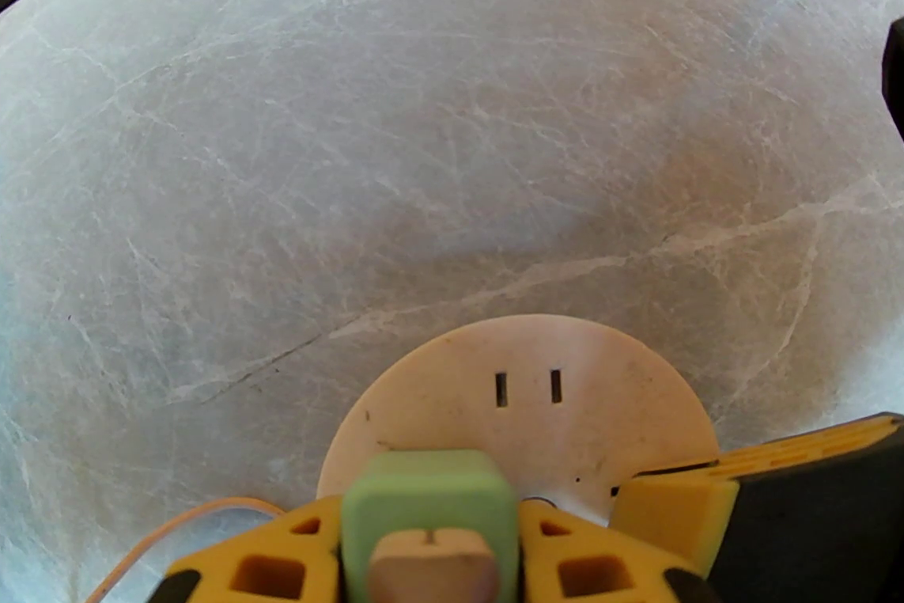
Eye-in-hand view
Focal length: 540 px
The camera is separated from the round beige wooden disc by eleven centimetres.
